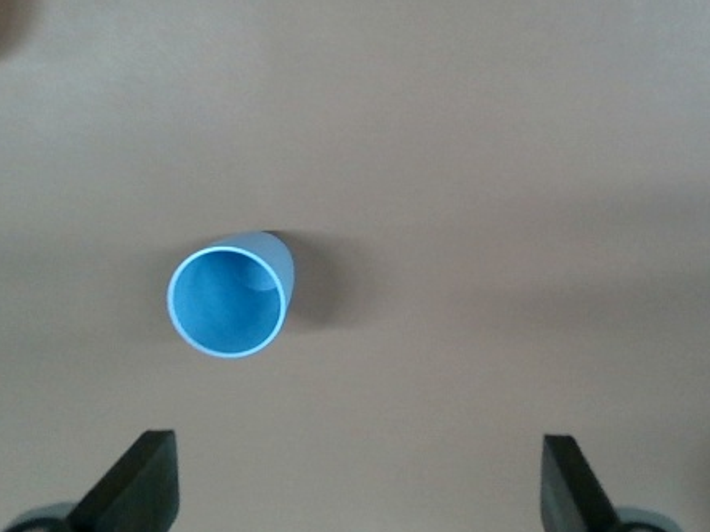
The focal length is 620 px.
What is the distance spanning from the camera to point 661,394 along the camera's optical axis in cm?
53.7

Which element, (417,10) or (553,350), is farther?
(553,350)

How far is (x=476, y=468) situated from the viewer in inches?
22.37

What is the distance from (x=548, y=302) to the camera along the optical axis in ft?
1.708

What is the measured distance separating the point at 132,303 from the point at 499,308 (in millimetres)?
312

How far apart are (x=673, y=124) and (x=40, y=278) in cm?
54.0

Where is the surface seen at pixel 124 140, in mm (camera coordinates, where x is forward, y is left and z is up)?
(508, 185, 102)

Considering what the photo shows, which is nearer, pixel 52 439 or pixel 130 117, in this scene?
pixel 130 117

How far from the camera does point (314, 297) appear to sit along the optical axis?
1.750 ft

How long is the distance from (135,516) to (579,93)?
44.7 cm

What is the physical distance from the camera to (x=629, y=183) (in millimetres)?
489

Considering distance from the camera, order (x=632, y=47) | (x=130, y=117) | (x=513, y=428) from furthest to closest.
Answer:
(x=513, y=428), (x=130, y=117), (x=632, y=47)

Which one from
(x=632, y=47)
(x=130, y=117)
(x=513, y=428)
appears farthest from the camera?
(x=513, y=428)

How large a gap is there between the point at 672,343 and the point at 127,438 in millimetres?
490

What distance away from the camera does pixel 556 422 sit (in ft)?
1.807

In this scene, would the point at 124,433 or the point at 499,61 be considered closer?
the point at 499,61

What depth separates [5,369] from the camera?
571mm

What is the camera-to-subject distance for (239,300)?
1.645ft

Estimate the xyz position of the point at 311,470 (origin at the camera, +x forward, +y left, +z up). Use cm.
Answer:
(57.9, 3.8, -18.4)

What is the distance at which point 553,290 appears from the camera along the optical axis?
20.38 inches

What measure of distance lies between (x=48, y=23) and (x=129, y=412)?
0.332 m

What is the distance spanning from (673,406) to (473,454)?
184 mm

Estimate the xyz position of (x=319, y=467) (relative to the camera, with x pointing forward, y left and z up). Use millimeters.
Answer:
(578, 31, -181)
